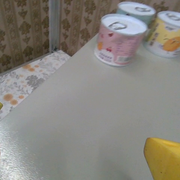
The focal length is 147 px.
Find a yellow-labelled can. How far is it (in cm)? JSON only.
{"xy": [173, 33], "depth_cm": 26.3}
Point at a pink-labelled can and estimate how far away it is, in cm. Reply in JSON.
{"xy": [119, 39], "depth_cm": 23.2}
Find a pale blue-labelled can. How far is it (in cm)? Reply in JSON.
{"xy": [136, 9], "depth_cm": 29.7}
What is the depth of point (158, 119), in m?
0.190
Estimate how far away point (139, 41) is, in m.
0.237
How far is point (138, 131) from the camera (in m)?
0.175
